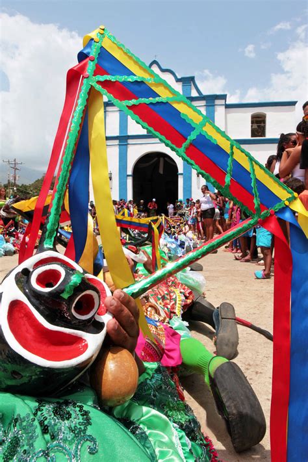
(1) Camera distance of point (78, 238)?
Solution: The depth is 125.4 centimetres.
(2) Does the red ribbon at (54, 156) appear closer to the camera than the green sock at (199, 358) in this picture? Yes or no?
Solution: Yes.
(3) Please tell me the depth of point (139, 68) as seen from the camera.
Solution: I'd say 117.9 centimetres.
